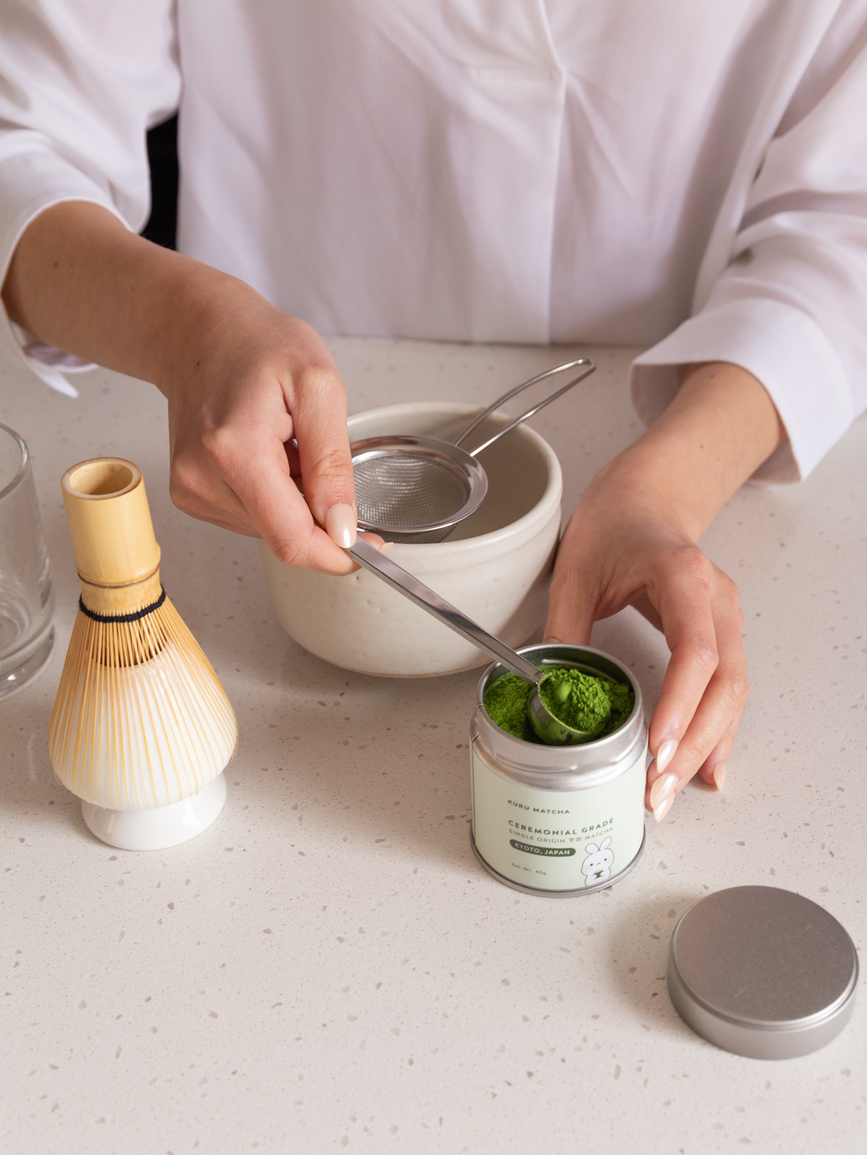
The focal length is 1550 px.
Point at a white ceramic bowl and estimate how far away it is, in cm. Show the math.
Pixel: (451, 567)
Edge pixels: (326, 660), (555, 459)
Size in pixels = √((555 - 326)² + (660 - 459)²) = 305 px
True size ≈ 11.7 cm
Distance from the camera = focal length · true size / size in pixels = 1550 · 11.7 / 305 = 59.5 cm
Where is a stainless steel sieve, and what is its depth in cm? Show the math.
Pixel: (432, 472)
Edge pixels: (359, 523), (594, 364)
Size in pixels = √((594 - 359)² + (523 - 364)²) = 284 px
True size ≈ 11.6 cm
Distance from the camera = focal length · true size / size in pixels = 1550 · 11.6 / 284 = 63.3 cm
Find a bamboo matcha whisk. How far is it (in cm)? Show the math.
Pixel: (132, 665)
Edge pixels: (101, 458), (160, 842)
Size in pixels = √((160 - 101)² + (842 - 458)²) = 389 px
True size ≈ 13.6 cm
Distance from the camera = focal length · true size / size in pixels = 1550 · 13.6 / 389 = 54.2 cm
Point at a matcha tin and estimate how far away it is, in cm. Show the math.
Pixel: (560, 792)
Edge pixels: (550, 894), (571, 647)
Size in pixels = √((571 - 550)² + (894 - 647)²) = 248 px
True size ≈ 8.4 cm
Distance from the camera = focal length · true size / size in pixels = 1550 · 8.4 / 248 = 52.5 cm
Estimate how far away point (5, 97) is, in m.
0.744
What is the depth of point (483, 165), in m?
0.817
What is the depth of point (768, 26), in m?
0.766
